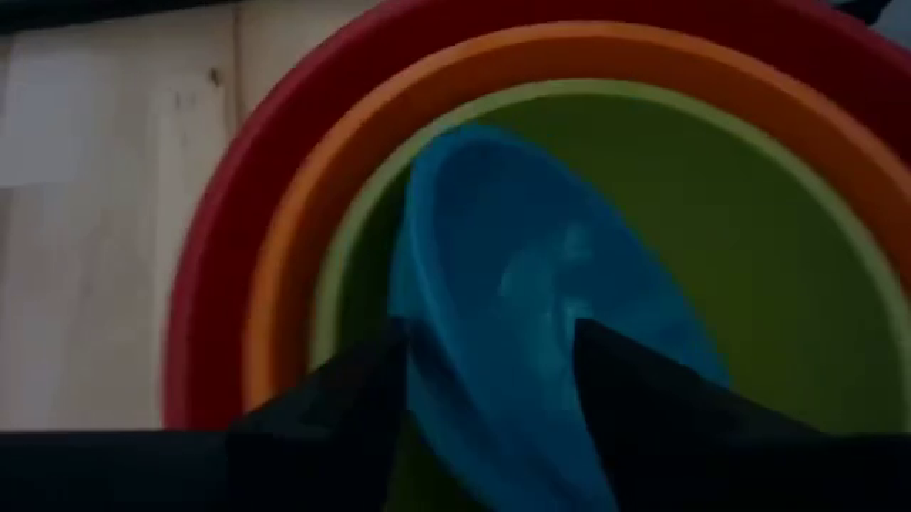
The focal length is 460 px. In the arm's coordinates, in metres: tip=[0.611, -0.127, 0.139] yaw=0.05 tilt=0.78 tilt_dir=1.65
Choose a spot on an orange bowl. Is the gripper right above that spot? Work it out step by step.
Orange bowl: at (285, 285)
Where the gripper would land: (490, 407)
Error right in the image ≈ -0.063 m
Error up in the image ≈ 0.022 m
Image right, in the arm's axes = (cos(yaw), sin(yaw)) = (cos(0.05), sin(0.05)) = (0.999, 0.050)
Image up, in the arm's axes = (-sin(yaw), cos(yaw)) = (-0.050, 0.999)
Move = error right * image right + error up * image up = -0.063 * (0.999, 0.050) + 0.022 * (-0.050, 0.999) = (-0.064, 0.019) m
Target = tip + move = (0.611, -0.127) + (-0.064, 0.019) = (0.547, -0.108) m
Distance to move = sqrt((-0.064)^2 + 0.019^2) = 0.067 m
Lined up (within 0.02 m)? 0.067 >= 0.02, so no
